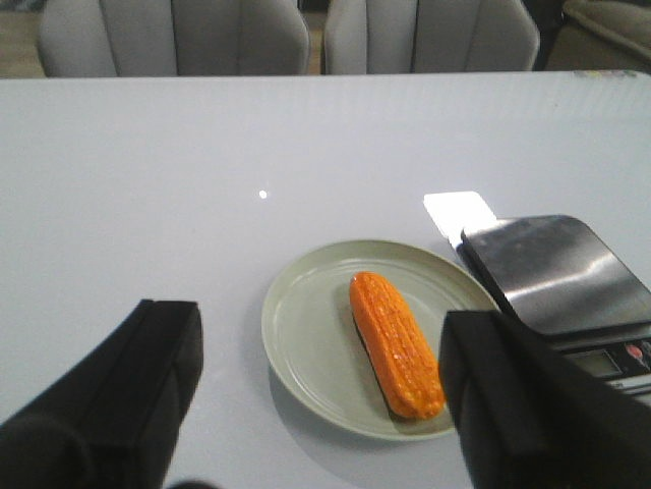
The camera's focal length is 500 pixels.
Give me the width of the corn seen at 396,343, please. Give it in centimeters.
roughly 4 centimeters

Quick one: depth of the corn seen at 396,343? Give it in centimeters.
roughly 36 centimeters

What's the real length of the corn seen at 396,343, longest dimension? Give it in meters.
roughly 0.13 meters

